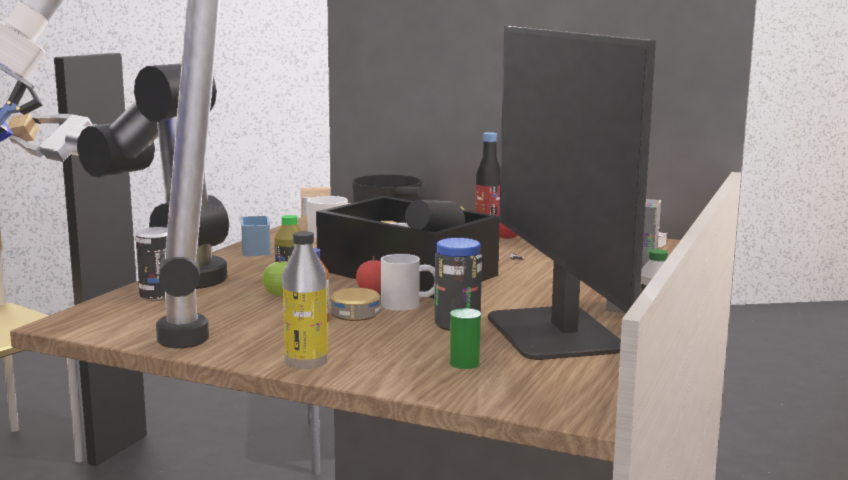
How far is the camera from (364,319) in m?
1.65

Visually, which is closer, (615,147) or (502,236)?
(615,147)

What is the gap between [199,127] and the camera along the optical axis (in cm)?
145.7

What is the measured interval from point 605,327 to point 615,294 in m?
0.27

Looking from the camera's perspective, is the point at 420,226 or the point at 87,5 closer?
the point at 420,226

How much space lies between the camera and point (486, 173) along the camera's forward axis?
221.1cm

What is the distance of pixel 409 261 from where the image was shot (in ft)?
5.73

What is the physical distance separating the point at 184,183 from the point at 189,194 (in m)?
0.02

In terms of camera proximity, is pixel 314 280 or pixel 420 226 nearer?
pixel 314 280

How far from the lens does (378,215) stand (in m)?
2.05

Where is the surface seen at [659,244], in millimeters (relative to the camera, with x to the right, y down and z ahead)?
(516, 10, 2147)

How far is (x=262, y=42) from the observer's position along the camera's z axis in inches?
166.86

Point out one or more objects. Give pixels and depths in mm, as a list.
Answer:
- mug [402,282]: 1692 mm
- monitor [575,178]: 1458 mm

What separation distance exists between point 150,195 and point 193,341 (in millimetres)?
2958

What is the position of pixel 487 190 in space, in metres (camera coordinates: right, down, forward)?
(0.144, -0.112, 2.217)

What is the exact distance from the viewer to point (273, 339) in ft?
5.11

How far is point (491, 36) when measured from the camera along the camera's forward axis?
90.52 inches

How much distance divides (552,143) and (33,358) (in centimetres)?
319.8
